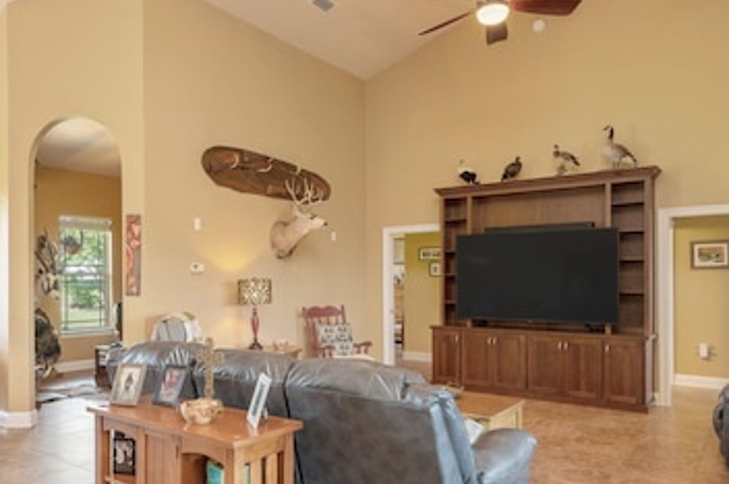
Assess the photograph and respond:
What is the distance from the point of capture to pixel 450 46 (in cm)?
798

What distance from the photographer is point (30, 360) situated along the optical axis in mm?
5118

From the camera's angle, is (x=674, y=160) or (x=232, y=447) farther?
(x=674, y=160)

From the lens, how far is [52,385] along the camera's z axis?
7068 millimetres

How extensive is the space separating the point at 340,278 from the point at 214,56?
3.20m

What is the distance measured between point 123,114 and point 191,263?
148cm

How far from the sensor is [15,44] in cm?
525

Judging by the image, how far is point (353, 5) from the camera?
681 cm

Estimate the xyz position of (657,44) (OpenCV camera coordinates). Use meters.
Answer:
(3.04, -2.04, 6.84)

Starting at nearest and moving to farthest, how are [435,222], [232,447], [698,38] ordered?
1. [232,447]
2. [698,38]
3. [435,222]

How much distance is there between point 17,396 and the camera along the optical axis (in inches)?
198

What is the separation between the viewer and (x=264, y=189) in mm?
6564

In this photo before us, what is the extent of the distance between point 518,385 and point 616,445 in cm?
191

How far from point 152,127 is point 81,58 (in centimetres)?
91

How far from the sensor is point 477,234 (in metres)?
7.27

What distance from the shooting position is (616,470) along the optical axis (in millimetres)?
4293

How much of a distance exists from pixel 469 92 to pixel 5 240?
5634mm

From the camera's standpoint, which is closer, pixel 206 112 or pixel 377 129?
pixel 206 112

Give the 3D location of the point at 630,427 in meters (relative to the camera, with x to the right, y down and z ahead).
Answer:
(2.40, 1.71, 5.55)

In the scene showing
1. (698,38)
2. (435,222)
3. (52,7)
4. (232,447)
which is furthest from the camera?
(435,222)

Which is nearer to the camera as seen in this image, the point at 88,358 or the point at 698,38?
the point at 698,38

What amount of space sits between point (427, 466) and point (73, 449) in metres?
3.46

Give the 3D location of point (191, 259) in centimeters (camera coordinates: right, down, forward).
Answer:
(-169, 18, 560)
